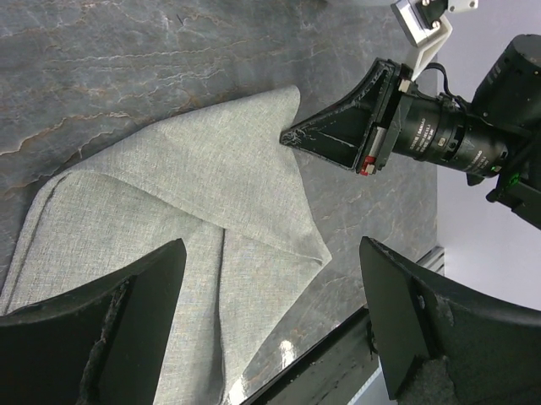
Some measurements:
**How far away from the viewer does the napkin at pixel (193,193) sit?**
approx. 11.2 in

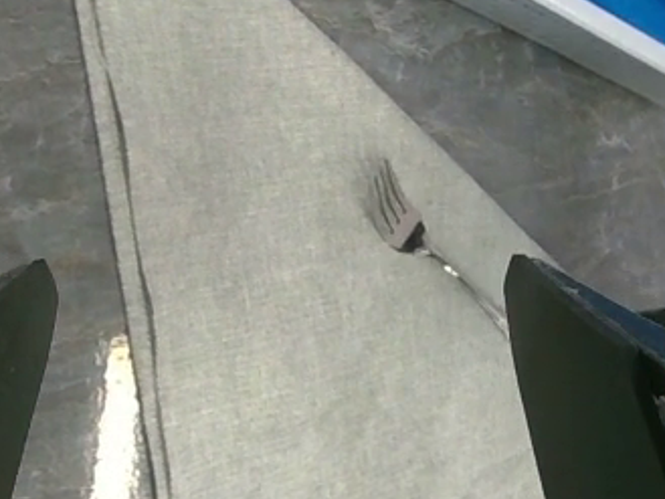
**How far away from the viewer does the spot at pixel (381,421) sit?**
approx. 17.2 in

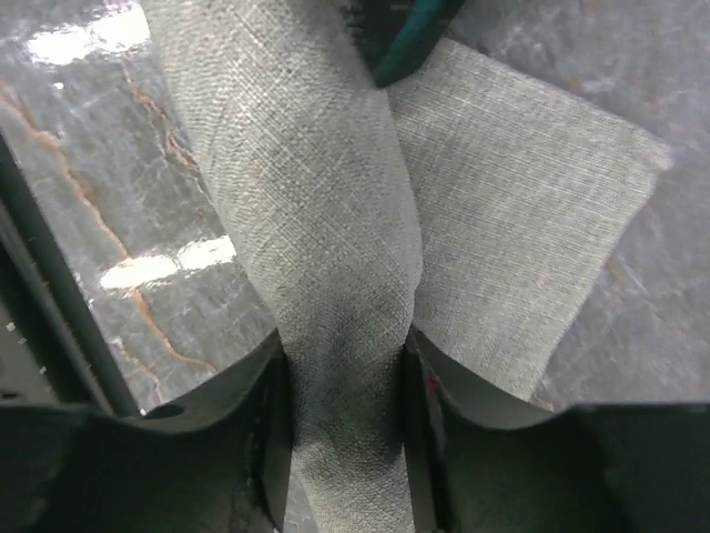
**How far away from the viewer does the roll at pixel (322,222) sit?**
approx. 4.3 in

